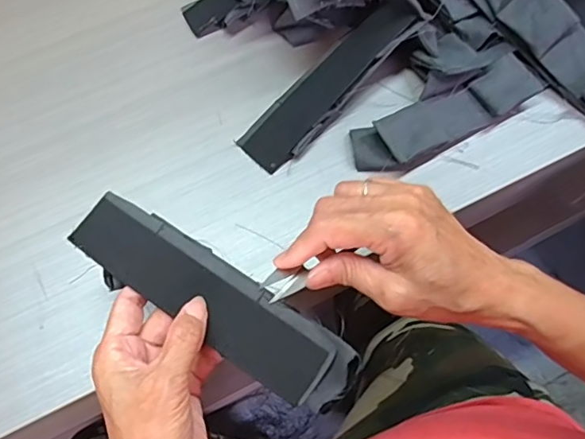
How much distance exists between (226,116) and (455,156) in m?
0.21

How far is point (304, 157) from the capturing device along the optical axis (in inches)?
17.94

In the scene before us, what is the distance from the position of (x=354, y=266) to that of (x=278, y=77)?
23.7 cm

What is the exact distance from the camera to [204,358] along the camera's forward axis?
0.32 meters

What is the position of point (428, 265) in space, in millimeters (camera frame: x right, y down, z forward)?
(74, 25, 286)

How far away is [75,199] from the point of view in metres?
0.44

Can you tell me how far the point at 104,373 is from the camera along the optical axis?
28.3 centimetres

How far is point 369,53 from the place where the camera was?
0.45m

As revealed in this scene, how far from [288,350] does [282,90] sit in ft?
0.83

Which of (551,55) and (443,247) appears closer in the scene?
(443,247)

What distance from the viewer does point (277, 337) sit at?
1.011ft

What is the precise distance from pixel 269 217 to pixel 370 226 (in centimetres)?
15.9

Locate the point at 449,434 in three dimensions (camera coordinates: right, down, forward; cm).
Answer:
(10.8, 14.9, 36.5)

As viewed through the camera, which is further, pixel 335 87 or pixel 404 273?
pixel 335 87

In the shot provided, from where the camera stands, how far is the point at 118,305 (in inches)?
12.34

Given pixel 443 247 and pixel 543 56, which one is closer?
pixel 443 247

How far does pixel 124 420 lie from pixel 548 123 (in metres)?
0.42

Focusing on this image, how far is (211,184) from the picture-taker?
0.45 metres

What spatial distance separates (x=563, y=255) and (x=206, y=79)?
3.424ft

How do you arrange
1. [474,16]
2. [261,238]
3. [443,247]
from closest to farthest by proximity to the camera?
[443,247] → [261,238] → [474,16]

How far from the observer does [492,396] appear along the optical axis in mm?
449

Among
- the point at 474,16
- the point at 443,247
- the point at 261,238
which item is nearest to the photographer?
the point at 443,247

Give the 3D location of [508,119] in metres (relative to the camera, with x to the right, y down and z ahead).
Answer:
(0.194, -0.090, 0.476)
